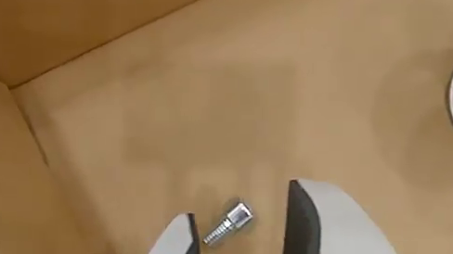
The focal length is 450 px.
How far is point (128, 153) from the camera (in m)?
0.17
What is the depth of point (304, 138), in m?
0.17
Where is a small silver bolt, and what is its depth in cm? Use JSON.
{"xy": [238, 215], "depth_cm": 16.4}
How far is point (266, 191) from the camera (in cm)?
17.1
